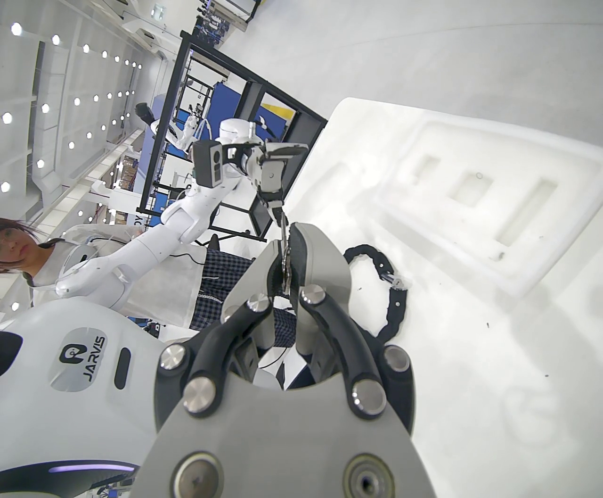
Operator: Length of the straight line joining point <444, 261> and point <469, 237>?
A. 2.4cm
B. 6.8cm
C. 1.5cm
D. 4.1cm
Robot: B
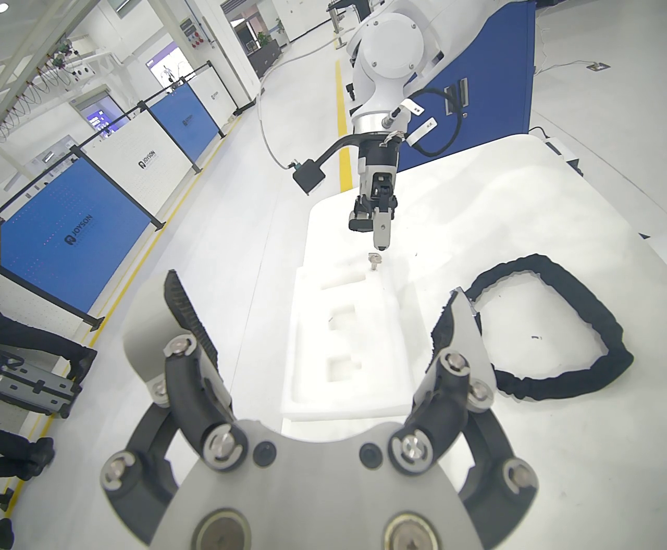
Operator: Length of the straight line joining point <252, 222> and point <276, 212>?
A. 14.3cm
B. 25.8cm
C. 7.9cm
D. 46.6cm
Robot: B
